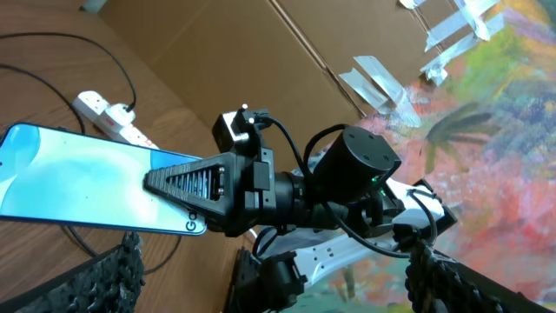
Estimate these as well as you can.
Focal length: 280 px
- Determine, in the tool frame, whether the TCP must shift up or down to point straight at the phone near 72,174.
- Shift down.
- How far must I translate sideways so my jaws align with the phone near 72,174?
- Roughly 6.3 in to the left.
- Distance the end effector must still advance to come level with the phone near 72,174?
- 4.6 in ahead.
